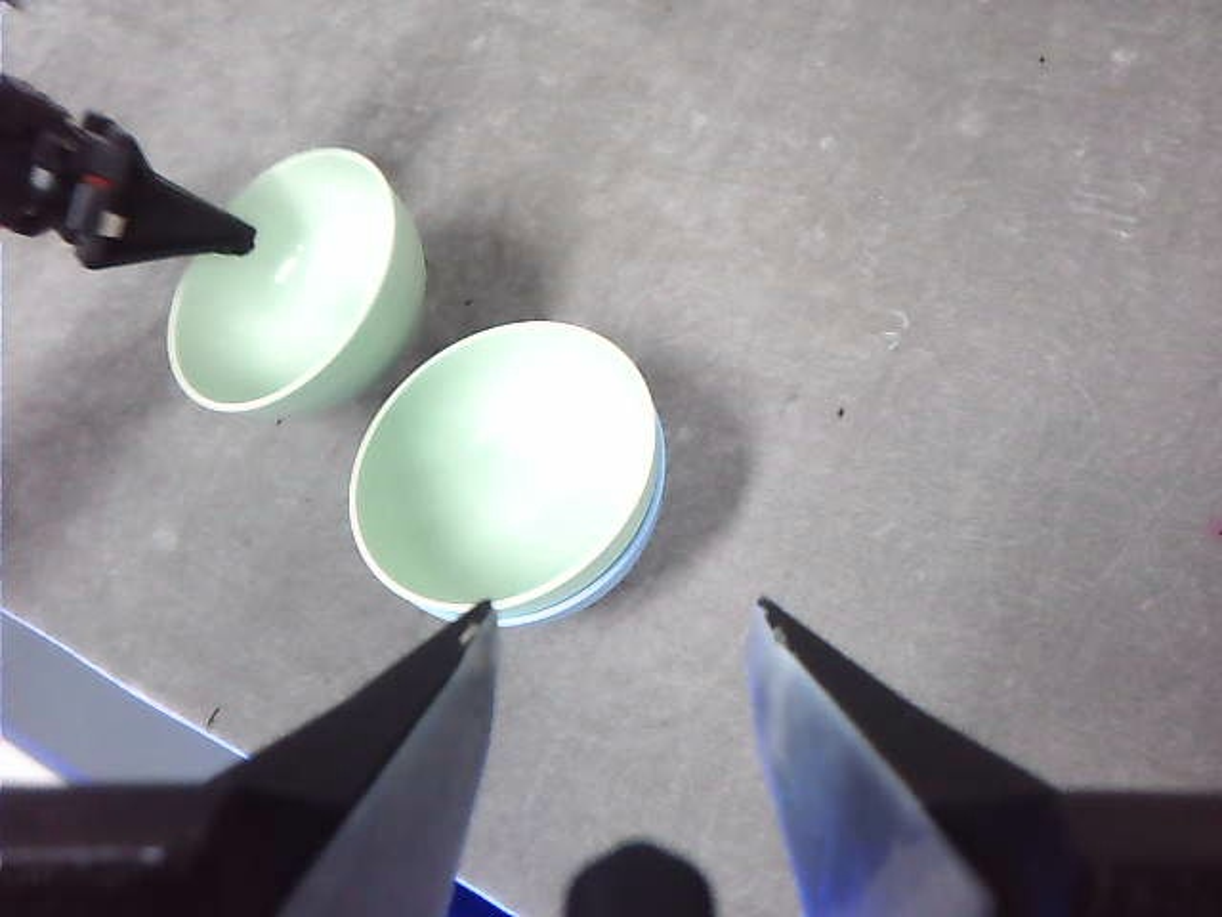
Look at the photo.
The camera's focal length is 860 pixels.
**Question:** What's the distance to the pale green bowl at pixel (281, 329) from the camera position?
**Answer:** 46.9 cm

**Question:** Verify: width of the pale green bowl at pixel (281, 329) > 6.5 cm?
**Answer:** yes

